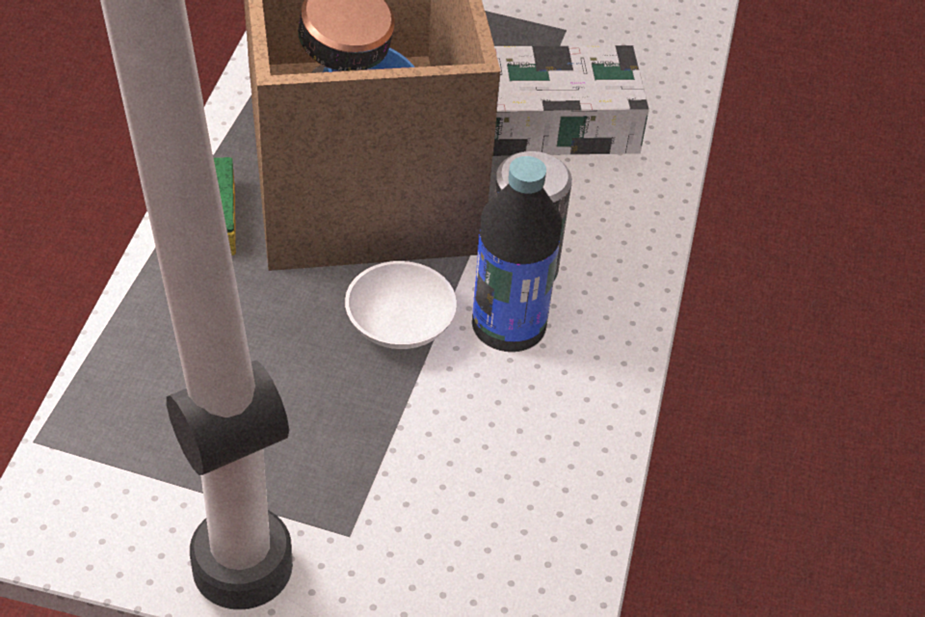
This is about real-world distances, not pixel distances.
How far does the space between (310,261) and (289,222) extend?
0.184 feet

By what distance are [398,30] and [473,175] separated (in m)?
0.297

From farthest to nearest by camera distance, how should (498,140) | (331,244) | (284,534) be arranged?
(498,140)
(331,244)
(284,534)

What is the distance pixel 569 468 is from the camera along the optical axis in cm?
124.9

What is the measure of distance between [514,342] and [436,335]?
7.1cm

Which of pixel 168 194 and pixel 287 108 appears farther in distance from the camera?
pixel 287 108

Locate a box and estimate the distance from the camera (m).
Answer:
(569, 100), 1.465 m

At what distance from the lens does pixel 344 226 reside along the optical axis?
1347 mm

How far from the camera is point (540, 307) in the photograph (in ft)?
4.249

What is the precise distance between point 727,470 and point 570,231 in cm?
83.6

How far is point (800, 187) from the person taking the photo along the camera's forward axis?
256.1 cm

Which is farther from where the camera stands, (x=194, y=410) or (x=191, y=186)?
(x=194, y=410)

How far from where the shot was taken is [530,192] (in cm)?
120.8

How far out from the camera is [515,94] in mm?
1466

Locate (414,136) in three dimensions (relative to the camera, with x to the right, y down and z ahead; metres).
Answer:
(-0.041, -0.147, 1.279)

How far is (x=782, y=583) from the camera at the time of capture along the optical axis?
203.8cm

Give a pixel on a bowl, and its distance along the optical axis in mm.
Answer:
[400,305], 1352 mm

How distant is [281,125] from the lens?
1247 mm

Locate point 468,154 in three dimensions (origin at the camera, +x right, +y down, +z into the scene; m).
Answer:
(0.005, -0.134, 1.305)
